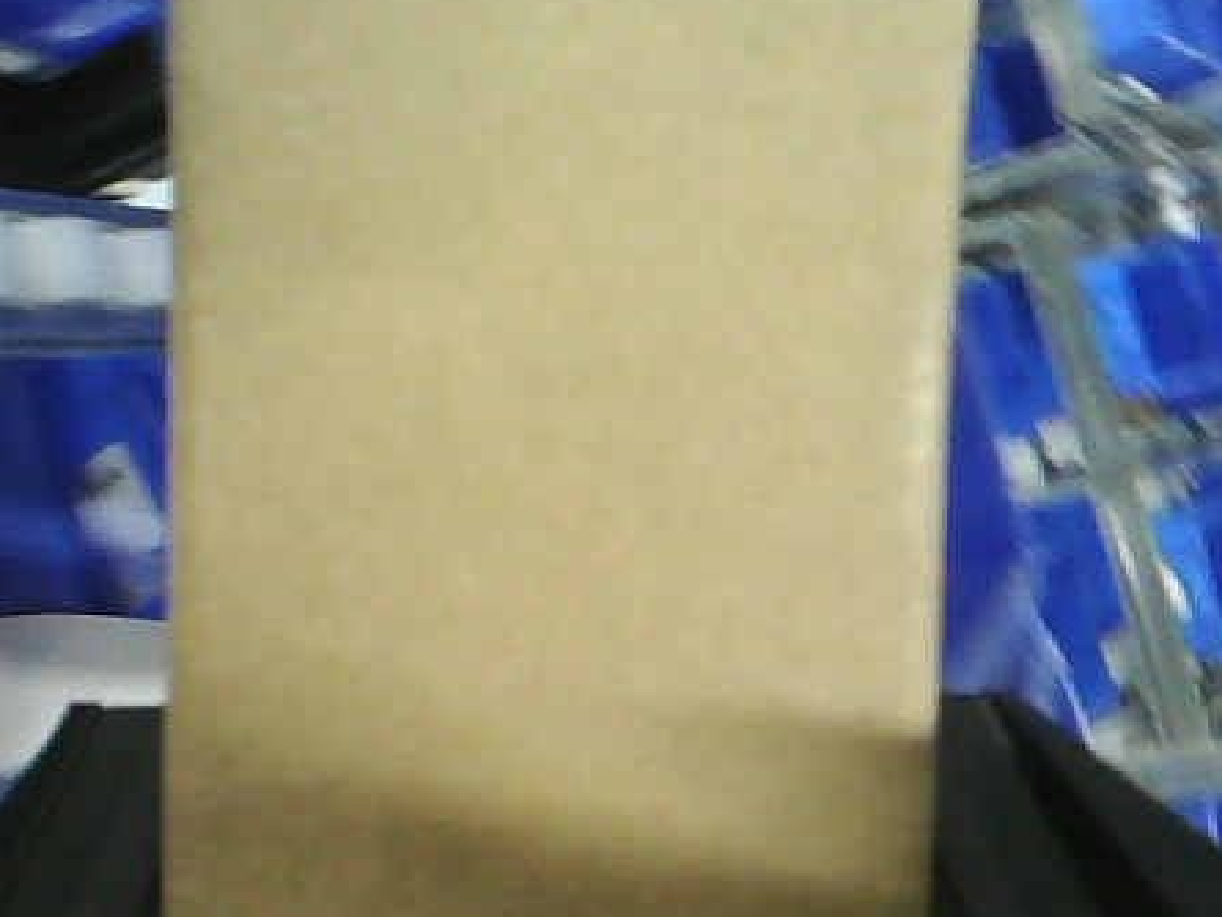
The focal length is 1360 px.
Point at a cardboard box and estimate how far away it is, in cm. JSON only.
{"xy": [556, 355], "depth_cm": 9.6}
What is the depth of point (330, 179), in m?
0.10
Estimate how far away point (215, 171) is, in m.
0.10
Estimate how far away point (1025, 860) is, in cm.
8.9
